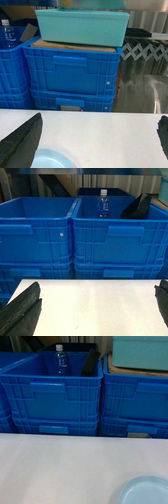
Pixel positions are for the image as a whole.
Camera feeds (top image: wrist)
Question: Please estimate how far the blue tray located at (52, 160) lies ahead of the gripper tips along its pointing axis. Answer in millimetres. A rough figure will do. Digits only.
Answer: 124

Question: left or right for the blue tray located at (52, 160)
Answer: left

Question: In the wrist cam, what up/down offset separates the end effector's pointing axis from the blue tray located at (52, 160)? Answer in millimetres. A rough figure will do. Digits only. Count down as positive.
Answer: 251

